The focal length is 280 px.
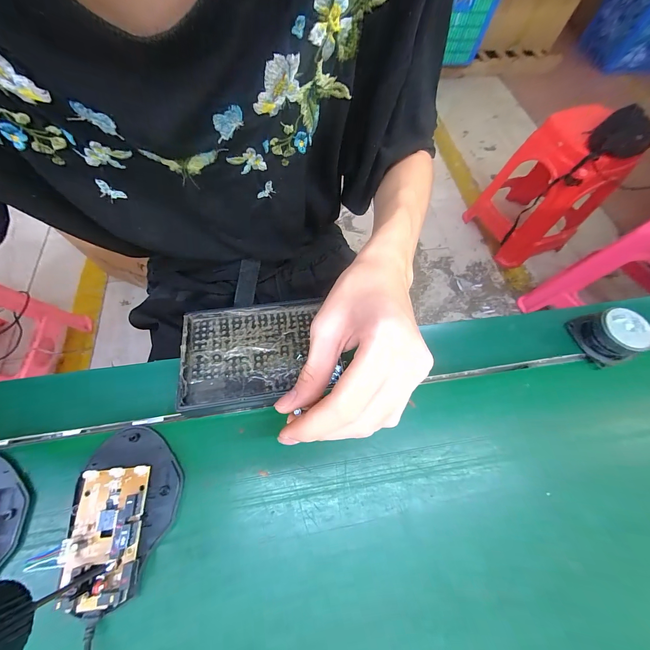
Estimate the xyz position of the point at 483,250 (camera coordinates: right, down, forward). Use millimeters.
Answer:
(691, -326, 1216)

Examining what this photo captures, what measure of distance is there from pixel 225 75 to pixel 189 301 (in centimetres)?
27.8

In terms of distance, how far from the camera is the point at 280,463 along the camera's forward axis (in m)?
0.222

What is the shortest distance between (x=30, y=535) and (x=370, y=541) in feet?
0.788

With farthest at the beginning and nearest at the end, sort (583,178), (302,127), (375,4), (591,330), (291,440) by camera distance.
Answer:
(583,178) > (591,330) > (302,127) > (375,4) > (291,440)

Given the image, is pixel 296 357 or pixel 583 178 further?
pixel 583 178

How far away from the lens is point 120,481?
0.206 metres

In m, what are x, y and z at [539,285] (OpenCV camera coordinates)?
(0.882, -0.161, 1.145)

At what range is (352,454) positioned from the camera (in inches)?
8.97

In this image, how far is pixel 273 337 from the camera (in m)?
0.262

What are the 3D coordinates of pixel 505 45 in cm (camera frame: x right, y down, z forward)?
(107.4, -166.2, 165.7)

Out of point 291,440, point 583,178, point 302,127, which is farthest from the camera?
point 583,178

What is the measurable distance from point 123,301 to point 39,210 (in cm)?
102.4

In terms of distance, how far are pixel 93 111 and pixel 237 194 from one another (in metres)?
0.115

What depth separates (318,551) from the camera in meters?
0.199

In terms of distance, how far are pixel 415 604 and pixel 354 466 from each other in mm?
91

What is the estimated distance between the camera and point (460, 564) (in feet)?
0.640

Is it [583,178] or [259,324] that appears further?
[583,178]

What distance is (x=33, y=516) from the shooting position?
202mm

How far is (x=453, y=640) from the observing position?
18.4 cm

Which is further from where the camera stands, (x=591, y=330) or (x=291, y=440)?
(x=591, y=330)

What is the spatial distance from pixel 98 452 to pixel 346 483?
0.197 metres

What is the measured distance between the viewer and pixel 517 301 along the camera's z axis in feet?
3.696
